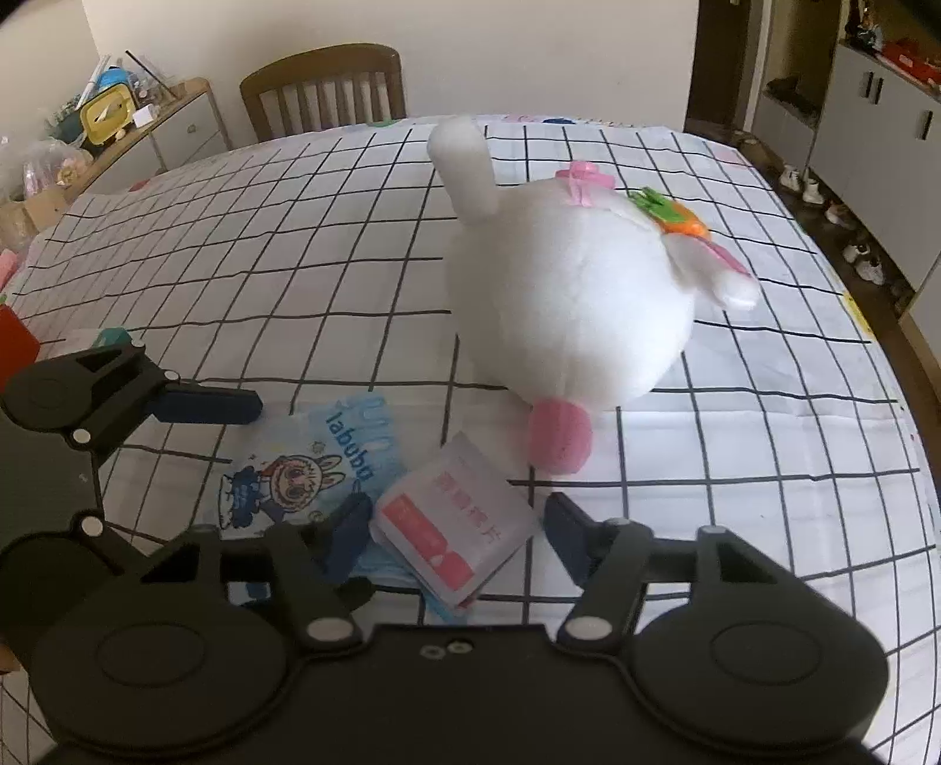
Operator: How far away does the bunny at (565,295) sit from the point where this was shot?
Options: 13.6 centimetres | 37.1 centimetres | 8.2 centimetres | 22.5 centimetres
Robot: 13.6 centimetres
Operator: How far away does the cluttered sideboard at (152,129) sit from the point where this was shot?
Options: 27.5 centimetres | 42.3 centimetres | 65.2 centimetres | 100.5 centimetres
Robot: 65.2 centimetres
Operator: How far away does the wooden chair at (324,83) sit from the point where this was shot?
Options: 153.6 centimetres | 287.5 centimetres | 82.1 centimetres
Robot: 82.1 centimetres
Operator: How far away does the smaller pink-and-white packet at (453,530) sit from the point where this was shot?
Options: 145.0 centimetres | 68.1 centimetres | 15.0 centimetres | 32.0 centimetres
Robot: 15.0 centimetres
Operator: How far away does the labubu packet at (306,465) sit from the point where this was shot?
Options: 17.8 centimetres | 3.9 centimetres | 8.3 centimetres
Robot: 17.8 centimetres
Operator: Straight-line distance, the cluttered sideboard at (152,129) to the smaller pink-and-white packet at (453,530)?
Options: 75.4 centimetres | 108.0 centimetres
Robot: 108.0 centimetres
